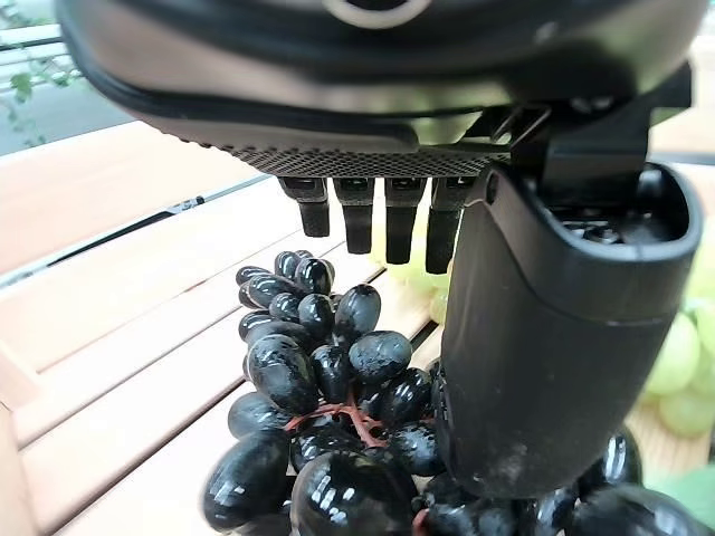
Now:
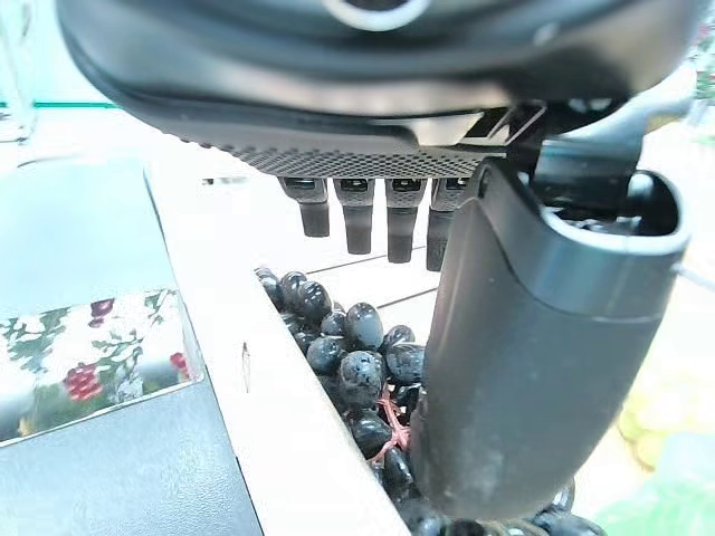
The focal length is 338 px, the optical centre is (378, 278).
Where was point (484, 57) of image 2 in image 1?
on the gripper
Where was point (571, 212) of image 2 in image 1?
on the gripper
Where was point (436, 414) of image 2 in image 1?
on the gripper
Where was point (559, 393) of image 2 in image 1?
moved
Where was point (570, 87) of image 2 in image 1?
on the gripper
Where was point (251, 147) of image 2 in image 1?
on the gripper
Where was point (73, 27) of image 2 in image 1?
on the gripper
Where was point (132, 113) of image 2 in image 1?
on the gripper
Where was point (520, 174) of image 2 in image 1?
on the gripper
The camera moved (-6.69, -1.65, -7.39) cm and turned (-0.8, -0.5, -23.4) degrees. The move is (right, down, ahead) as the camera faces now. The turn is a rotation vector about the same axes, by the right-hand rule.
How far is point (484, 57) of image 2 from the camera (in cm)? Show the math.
Same point in image 1: it moves with the camera, so can't triangulate
Estimated depth ≈ 4.2 cm
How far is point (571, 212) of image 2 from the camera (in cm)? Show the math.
Same point in image 1: it moves with the camera, so can't triangulate
Estimated depth ≈ 5.5 cm
